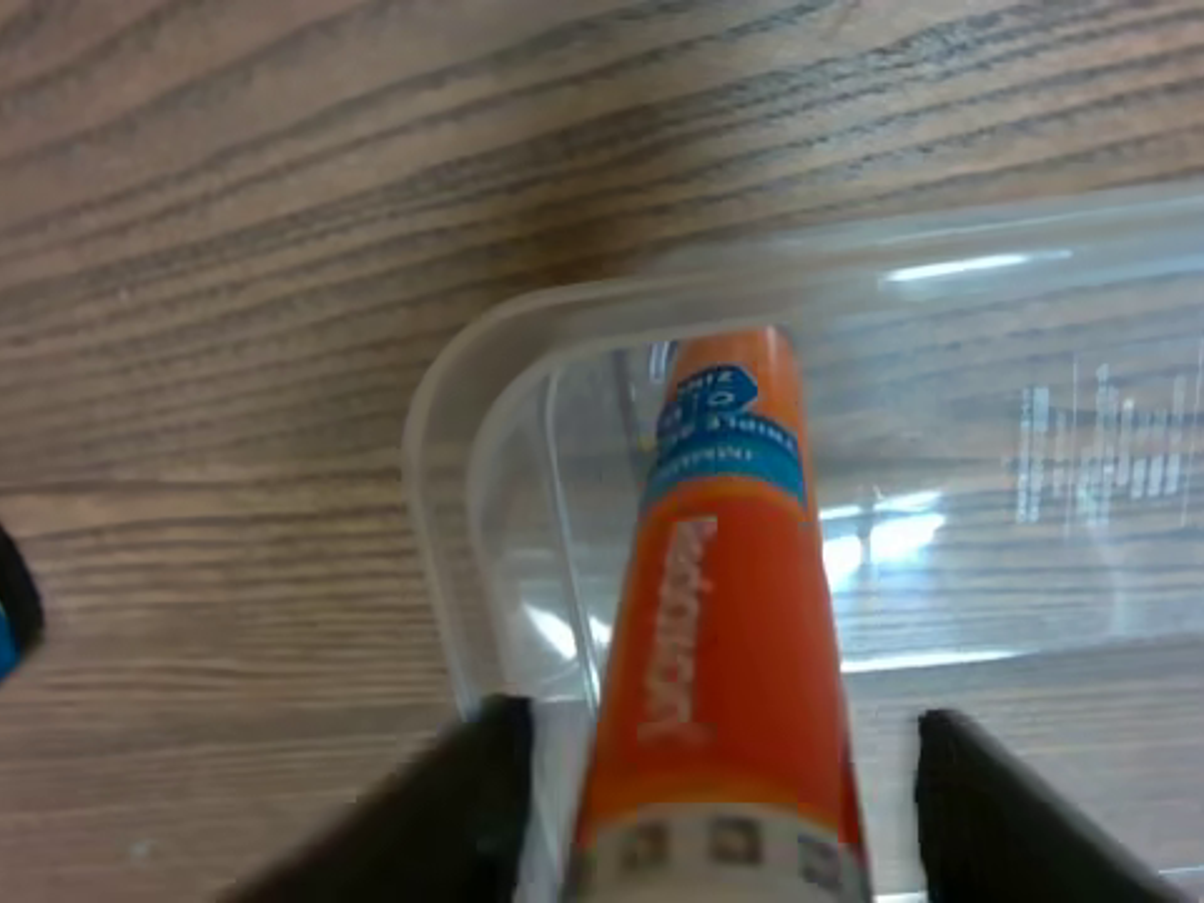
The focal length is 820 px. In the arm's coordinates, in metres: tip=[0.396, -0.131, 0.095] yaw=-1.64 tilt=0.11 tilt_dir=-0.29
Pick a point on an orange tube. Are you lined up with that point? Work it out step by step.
Orange tube: at (718, 580)
Going straight down, the gripper lands at: (706, 446)
Offset right in the image ≈ 0.001 m
Offset up in the image ≈ 0.021 m (measured parallel to the ground, though from here the point appears below the landing spot)
Image right, in the arm's axes = (cos(yaw), sin(yaw)) = (cos(-1.64), sin(-1.64)) = (-0.069, -0.998)
Image up, in the arm's axes = (-sin(yaw), cos(yaw)) = (0.998, -0.069)
Move = offset right · image right + offset up · image up = 0.001 · (-0.069, -0.998) + 0.021 · (0.998, -0.069) = (0.021, -0.002) m
Target = tip + move = (0.396, -0.131) + (0.021, -0.002) = (0.417, -0.133) m
Distance to move = √(0.021² + (-0.002)²) = 0.021 m
Lined up (within 0.02 m)? 0.021 ≥ 0.02, so no
